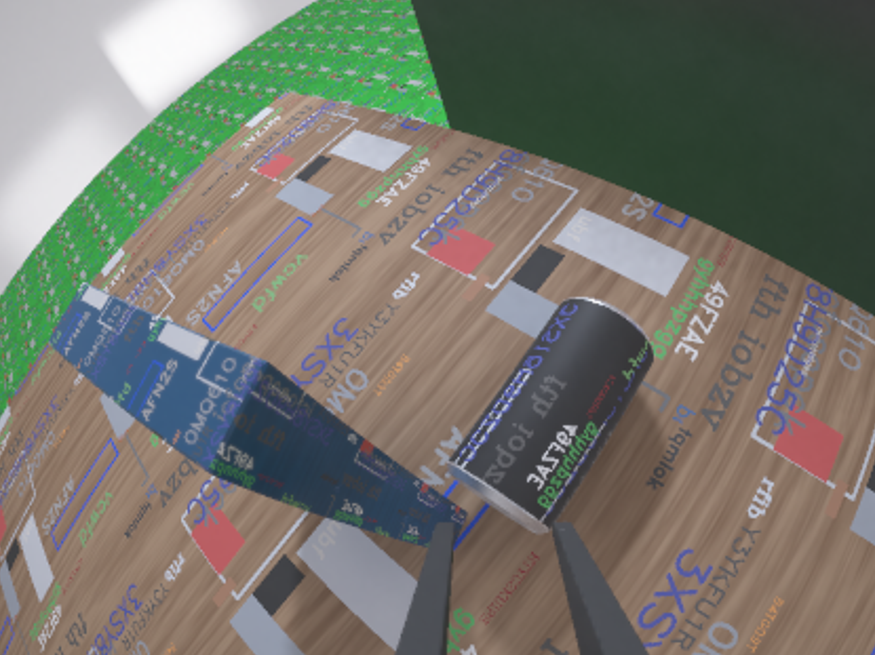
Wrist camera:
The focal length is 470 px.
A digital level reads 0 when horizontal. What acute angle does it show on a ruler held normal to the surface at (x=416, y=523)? 0°
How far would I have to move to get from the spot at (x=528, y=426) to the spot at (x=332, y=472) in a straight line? 12 cm
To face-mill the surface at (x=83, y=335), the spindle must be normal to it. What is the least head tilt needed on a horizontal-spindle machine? 90°
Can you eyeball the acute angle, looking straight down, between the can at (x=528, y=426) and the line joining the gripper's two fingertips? 54°
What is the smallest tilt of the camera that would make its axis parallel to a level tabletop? 55°
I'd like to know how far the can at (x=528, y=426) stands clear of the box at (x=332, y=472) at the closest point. 1 cm
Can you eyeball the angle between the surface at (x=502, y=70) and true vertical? 0°
